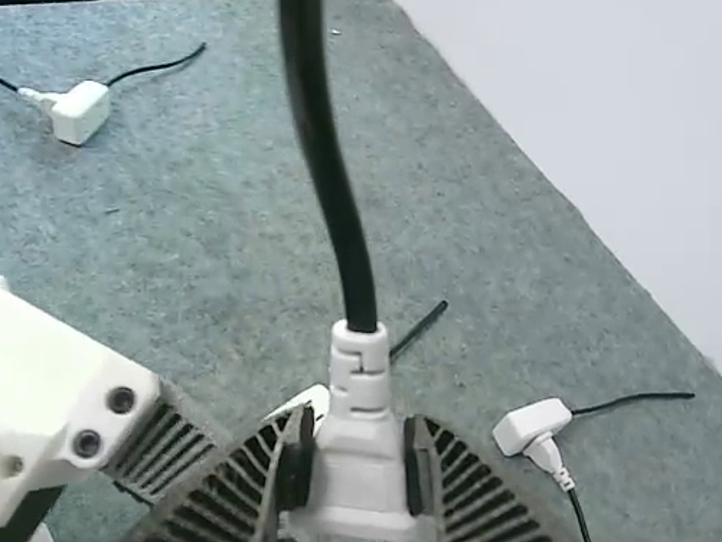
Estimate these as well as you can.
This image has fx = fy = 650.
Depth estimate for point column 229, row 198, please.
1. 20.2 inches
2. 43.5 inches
1
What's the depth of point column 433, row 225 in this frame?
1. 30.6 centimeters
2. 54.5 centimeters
2
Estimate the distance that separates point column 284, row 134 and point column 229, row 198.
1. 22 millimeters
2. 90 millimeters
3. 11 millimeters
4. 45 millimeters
2
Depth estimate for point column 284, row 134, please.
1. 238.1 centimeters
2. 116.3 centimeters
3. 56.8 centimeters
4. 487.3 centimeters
3
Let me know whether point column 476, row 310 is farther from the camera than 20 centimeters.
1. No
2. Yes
2
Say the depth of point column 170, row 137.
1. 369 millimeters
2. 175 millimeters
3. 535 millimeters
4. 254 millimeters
3
